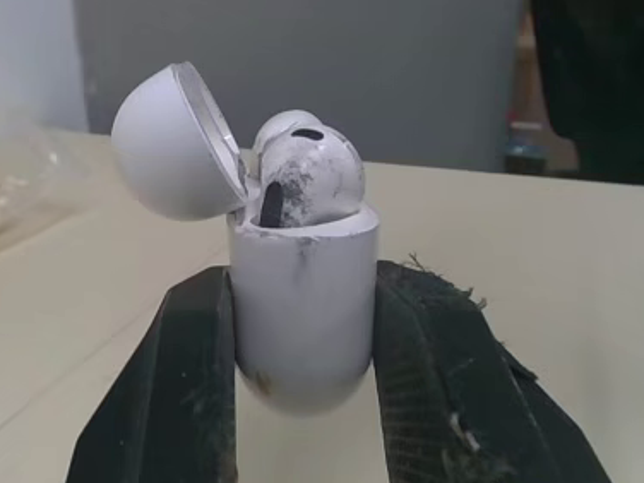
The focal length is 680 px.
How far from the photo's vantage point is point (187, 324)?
0.079m

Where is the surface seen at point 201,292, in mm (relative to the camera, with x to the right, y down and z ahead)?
(-16, 7, 87)

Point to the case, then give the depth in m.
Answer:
(300, 297), 0.081 m

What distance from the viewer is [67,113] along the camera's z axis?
32.68 inches

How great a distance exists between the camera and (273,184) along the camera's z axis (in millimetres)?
84

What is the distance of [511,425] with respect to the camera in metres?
0.065

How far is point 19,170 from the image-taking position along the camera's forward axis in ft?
1.714

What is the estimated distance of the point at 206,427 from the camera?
0.065 metres

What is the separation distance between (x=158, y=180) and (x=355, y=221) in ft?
0.082

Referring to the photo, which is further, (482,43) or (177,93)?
(482,43)

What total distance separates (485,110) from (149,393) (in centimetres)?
91.1

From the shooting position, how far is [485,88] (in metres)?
0.911

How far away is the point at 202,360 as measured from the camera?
7.3cm

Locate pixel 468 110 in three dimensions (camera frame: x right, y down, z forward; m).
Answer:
(0.190, -0.172, 0.904)

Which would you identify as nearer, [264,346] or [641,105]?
[264,346]

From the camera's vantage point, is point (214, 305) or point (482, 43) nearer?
point (214, 305)

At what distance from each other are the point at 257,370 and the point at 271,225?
0.071 ft
